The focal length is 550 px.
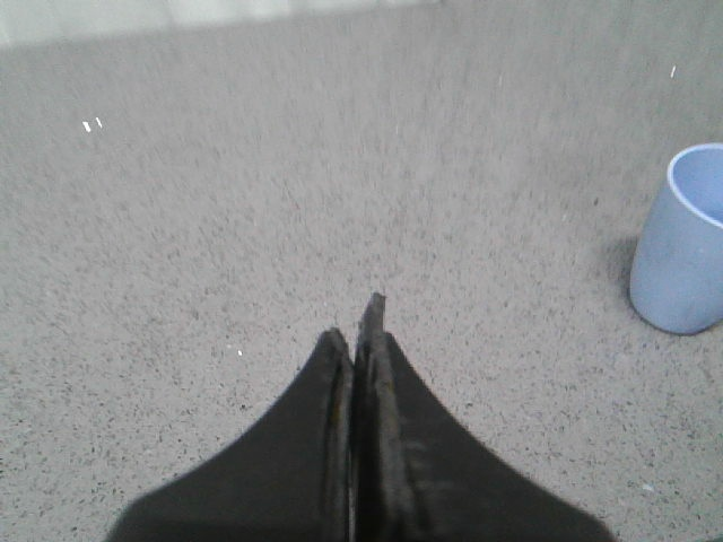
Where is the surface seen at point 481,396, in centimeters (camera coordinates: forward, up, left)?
(34.0, -9.2, -7.3)

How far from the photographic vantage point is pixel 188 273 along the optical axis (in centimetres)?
41.3

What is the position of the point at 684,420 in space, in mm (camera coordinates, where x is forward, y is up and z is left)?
(328, -103, -189)

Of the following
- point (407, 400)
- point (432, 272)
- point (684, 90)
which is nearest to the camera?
point (407, 400)

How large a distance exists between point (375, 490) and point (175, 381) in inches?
12.10

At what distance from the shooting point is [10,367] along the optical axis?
0.360 meters

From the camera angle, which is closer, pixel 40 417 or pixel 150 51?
pixel 40 417

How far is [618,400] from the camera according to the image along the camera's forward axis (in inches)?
13.30

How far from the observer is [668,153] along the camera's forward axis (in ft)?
1.655

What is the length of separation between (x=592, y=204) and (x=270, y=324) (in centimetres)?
27.9

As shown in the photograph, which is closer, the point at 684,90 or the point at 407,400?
the point at 407,400

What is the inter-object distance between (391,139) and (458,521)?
490mm

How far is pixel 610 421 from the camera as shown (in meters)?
0.328

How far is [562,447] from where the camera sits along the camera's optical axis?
0.318m

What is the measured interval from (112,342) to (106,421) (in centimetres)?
5.8

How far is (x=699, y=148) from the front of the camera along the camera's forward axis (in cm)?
33.2

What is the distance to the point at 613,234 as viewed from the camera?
435 millimetres

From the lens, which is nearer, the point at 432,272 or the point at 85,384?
the point at 85,384

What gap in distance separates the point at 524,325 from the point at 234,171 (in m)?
0.282

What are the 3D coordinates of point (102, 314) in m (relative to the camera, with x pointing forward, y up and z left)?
(0.388, -0.048, 0.181)

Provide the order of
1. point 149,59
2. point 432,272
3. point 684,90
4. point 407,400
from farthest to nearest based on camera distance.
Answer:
point 149,59 → point 684,90 → point 432,272 → point 407,400

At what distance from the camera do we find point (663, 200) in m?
0.318

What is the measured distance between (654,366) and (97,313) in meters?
0.372
